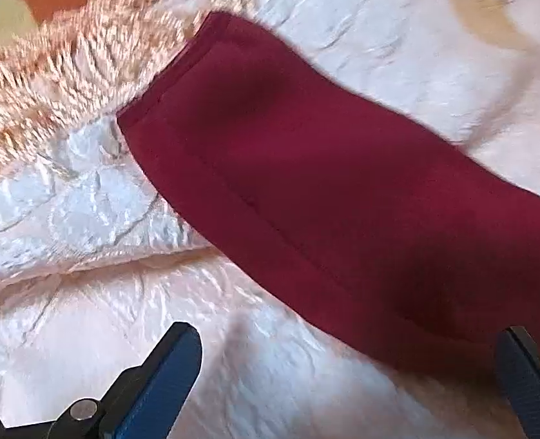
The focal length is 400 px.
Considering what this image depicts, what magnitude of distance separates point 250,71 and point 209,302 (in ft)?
0.297

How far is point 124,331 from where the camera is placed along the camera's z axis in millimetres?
148

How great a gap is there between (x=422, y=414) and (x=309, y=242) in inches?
2.95

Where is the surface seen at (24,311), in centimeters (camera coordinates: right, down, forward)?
(-10.8, 3.7, 14.5)

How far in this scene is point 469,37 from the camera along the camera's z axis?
0.195 m

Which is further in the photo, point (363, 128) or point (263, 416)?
point (363, 128)

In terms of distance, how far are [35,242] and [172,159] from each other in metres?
0.058

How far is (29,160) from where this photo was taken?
130mm

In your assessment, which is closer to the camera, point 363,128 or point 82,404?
point 82,404

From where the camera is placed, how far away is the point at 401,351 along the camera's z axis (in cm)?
13.2

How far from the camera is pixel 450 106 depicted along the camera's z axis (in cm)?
18.3

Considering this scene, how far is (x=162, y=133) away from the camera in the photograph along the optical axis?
135mm

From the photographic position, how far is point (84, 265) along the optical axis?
12.7 cm

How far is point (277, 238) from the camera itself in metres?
0.145

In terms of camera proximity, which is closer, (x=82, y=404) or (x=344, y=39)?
(x=82, y=404)

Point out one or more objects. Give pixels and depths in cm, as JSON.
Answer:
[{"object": "pink blanket", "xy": [29, 271], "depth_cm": 11.9}]

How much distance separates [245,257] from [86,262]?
57mm

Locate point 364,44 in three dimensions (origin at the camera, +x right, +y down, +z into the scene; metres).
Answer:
(0.045, -0.090, 0.187)
